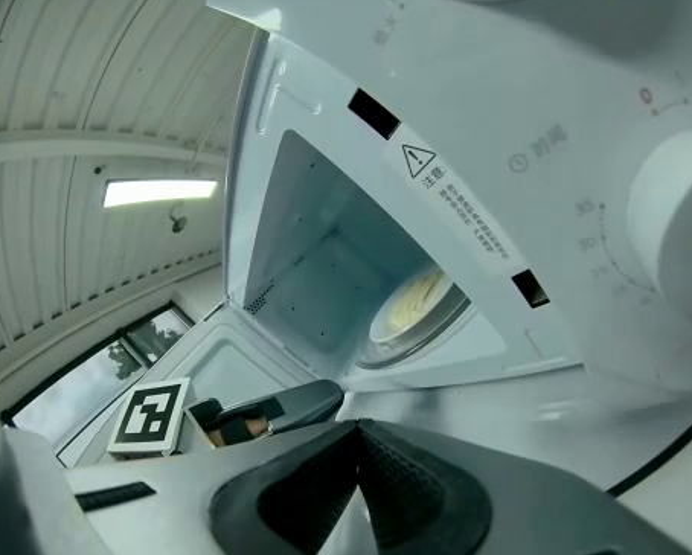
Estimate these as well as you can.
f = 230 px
How far away does the surface at column 147, row 288 sit from the point where this was shot, in cm? Round it.
Answer: 249 cm
Depth estimate for the surface at column 253, row 153, please. Measure in cm. Round it.
Answer: 13 cm
How long would a straight line from the surface at column 497, row 359 to the surface at column 232, row 490 be, in cm? Round it.
Answer: 16 cm
please estimate depth for the surface at column 386, row 291
Measure in cm. Round it.
Answer: 46 cm
